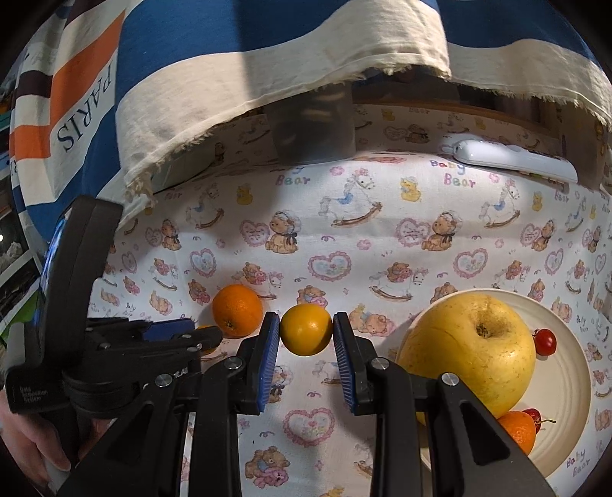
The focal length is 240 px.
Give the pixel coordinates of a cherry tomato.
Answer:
[544,341]

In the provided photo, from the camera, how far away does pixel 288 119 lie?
177mm

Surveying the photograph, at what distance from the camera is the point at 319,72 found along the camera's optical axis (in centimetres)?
11.1

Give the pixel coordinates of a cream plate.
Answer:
(566, 386)

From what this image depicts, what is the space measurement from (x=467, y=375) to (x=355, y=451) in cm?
9.2

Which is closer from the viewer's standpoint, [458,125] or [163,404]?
[163,404]

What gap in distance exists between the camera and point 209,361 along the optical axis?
7.74 inches

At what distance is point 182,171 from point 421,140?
27.8 cm

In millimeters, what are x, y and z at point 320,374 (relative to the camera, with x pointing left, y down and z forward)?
(-12, 95, 176)

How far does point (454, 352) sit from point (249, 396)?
0.300 ft

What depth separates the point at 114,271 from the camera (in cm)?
26.6

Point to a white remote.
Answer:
(513, 159)

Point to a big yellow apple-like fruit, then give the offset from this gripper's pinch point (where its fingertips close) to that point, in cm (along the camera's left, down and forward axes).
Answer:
[472,350], offset (-7.7, 0.7, -4.6)

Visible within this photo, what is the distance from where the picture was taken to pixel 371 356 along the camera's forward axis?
86mm

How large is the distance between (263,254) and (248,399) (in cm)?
15.3

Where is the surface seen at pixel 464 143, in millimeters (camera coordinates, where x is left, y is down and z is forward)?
(-132, -96, 145)

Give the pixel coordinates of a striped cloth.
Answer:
[268,50]

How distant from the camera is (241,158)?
285 millimetres

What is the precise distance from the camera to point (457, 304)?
11.0cm

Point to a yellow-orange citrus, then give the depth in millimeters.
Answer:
[306, 330], 112 millimeters

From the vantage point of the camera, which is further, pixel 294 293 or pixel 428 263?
pixel 294 293

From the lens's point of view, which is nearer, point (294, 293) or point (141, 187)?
point (141, 187)

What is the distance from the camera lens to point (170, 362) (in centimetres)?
10.0
